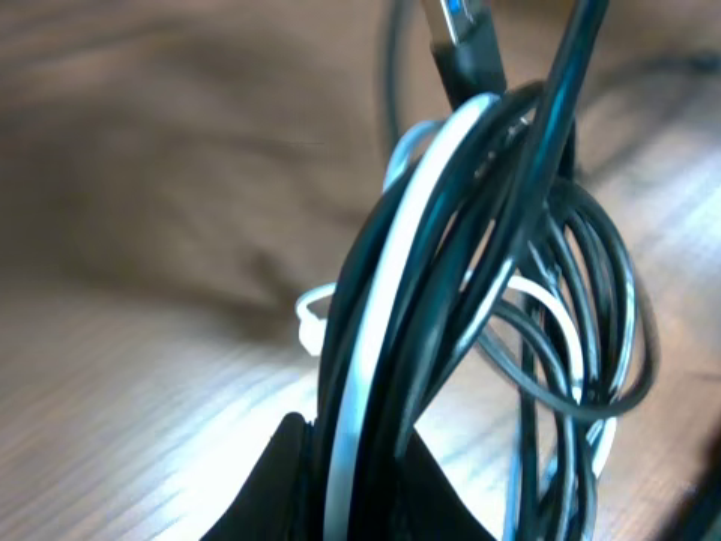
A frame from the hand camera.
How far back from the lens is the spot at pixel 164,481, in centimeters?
About 20.3 cm.

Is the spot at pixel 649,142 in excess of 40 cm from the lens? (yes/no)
No.

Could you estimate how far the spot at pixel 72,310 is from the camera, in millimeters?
About 195 mm.

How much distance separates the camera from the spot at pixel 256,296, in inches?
About 8.7 in.

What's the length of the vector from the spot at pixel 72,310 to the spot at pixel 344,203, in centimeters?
About 12.8 cm.

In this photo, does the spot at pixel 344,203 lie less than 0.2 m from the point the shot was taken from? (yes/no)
No.

